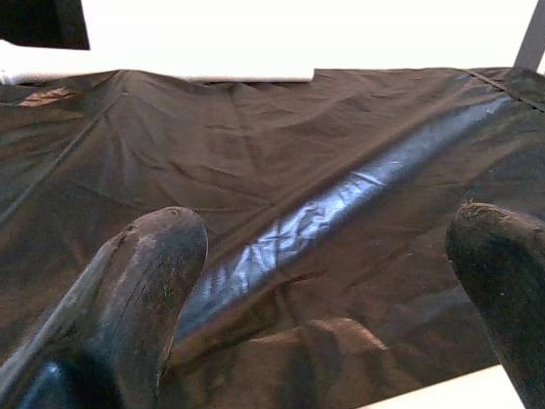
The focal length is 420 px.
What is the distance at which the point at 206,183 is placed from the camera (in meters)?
0.320

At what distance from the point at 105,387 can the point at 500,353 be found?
0.073m

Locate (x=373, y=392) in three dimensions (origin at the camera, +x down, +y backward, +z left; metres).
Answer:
(0.082, -0.180, -0.044)

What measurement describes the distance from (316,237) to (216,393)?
12.1cm

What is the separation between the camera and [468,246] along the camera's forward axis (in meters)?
0.090

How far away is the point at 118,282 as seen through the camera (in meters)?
0.065

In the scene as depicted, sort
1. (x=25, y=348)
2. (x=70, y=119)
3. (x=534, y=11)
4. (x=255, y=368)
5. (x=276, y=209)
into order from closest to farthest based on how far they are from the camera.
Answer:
(x=25, y=348)
(x=255, y=368)
(x=276, y=209)
(x=70, y=119)
(x=534, y=11)

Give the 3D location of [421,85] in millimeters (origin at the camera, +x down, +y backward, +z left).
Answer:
(-179, -618, -225)

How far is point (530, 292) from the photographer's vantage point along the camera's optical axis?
7.0cm

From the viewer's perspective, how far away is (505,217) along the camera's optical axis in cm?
8.0

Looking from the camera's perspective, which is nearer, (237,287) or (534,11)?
(237,287)

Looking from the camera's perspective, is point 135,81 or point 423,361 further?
point 135,81

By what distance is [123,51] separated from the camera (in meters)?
0.508

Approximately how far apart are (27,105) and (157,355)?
1.422 feet

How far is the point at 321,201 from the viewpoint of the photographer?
30.3cm

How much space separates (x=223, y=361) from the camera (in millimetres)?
190

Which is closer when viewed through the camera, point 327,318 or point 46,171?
point 327,318

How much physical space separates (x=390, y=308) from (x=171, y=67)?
1.350 feet

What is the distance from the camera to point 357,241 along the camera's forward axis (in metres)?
0.271

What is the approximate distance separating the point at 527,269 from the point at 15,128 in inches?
16.62

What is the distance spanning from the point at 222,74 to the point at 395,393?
0.454 meters

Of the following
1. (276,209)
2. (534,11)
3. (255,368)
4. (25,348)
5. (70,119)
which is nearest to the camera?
(25,348)

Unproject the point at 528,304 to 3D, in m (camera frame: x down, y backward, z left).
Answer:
(0.018, -0.070, -0.045)
